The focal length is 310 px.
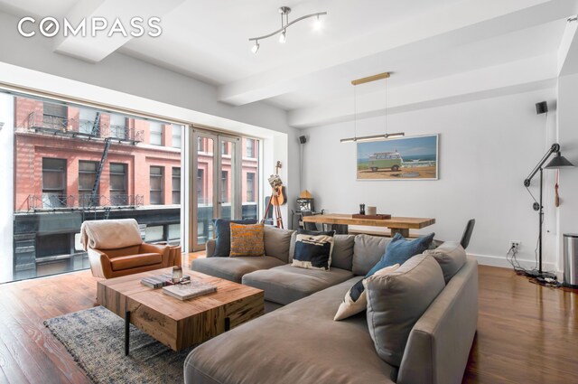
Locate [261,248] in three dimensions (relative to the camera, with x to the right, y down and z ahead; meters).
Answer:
(-0.33, 0.69, 3.70)

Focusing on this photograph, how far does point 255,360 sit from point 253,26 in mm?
3250

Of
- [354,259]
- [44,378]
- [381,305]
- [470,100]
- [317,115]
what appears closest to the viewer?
[381,305]

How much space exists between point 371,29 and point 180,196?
14.3 feet

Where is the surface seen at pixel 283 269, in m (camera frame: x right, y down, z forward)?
(-0.06, 0.77, 3.02)

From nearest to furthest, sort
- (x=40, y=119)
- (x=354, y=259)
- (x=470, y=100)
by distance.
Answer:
(x=354, y=259) → (x=40, y=119) → (x=470, y=100)

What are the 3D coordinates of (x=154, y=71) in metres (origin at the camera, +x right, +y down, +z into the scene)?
(-1.90, -1.70, 4.32)

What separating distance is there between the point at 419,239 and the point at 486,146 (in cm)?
365

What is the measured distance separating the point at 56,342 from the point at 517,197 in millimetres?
5853

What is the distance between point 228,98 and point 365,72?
2255 mm

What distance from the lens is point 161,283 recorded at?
2.50 m

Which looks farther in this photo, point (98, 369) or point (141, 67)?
point (141, 67)

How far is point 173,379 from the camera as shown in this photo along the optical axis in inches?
74.9

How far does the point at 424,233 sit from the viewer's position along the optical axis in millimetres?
5547

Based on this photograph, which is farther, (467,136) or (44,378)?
(467,136)

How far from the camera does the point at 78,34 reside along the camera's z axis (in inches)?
121

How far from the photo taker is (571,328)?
104 inches

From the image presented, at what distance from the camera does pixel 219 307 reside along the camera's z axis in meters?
2.05

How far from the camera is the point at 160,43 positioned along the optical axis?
3.71 m

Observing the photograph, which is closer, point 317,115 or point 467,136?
point 467,136

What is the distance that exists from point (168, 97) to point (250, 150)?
9.45 ft

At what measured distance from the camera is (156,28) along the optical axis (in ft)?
11.0

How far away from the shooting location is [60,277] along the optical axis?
4.12 m
